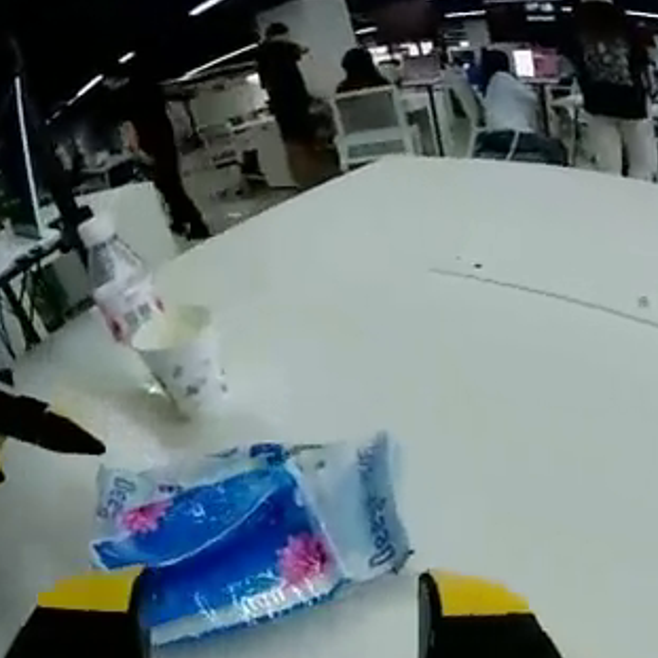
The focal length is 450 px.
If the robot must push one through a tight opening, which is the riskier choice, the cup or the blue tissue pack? The blue tissue pack
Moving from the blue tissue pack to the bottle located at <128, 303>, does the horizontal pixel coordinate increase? No
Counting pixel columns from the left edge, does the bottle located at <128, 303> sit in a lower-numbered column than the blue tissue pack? Yes
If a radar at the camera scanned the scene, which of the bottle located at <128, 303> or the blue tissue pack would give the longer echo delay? The bottle
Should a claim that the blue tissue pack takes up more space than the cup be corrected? No
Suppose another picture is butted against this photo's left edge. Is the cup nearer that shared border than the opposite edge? Yes
